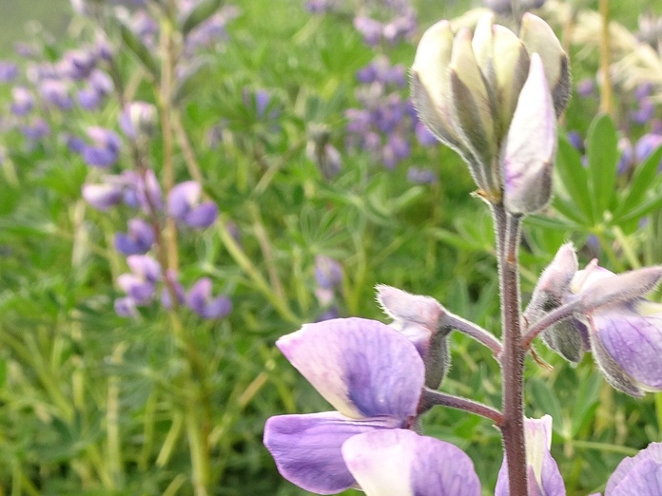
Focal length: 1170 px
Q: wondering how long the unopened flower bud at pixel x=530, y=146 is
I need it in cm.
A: I'd guess 1.6 centimetres.
